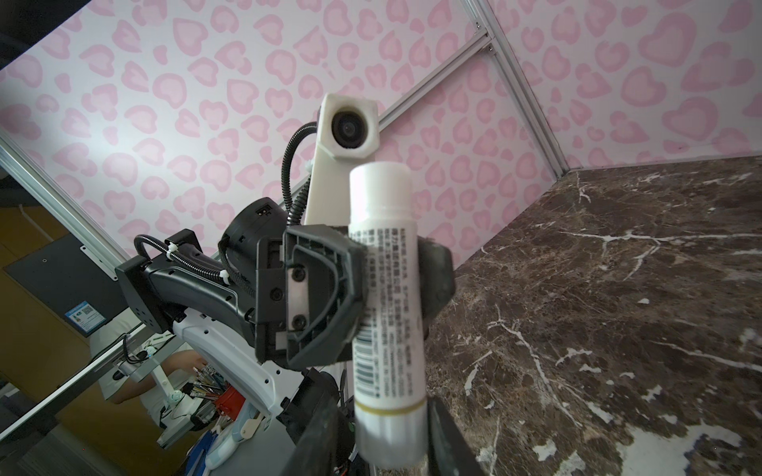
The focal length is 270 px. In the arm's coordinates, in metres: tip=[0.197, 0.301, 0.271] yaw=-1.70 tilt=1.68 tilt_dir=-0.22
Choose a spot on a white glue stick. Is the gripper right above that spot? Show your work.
White glue stick: pixel (387, 344)
Spot straight below the gripper: (375, 391)
Error right in the image ~ 0.017 m
Error up in the image ~ -0.004 m
Image right, in the arm's axes = (cos(yaw), sin(yaw)) = (cos(-1.70), sin(-1.70)) = (-0.129, -0.992)
Image up, in the arm's axes = (-sin(yaw), cos(yaw)) = (0.992, -0.129)
Move = error right * image right + error up * image up = 0.017 * (-0.129, -0.992) + (-0.004) * (0.992, -0.129) = (-0.006, -0.016) m
Target = tip + move = (0.197, 0.301) + (-0.006, -0.016) = (0.191, 0.285) m
Distance to move = sqrt((-0.006)**2 + (-0.016)**2) = 0.017 m
Lined up (within 0.02 m)? 0.017 < 0.02, so yes
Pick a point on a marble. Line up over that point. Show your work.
Marble: pixel (593, 344)
Spot straight below the gripper: (375, 391)
Error right in the image ~ 0.130 m
Error up in the image ~ 0.198 m
Image right, in the arm's axes = (cos(yaw), sin(yaw)) = (cos(-1.70), sin(-1.70)) = (-0.129, -0.992)
Image up, in the arm's axes = (-sin(yaw), cos(yaw)) = (0.992, -0.129)
Move = error right * image right + error up * image up = 0.130 * (-0.129, -0.992) + 0.198 * (0.992, -0.129) = (0.180, -0.155) m
Target = tip + move = (0.197, 0.301) + (0.180, -0.155) = (0.377, 0.146) m
Distance to move = sqrt(0.180**2 + (-0.155)**2) = 0.238 m
Lined up before the move (within 0.02 m)? 0.238 >= 0.02, so no
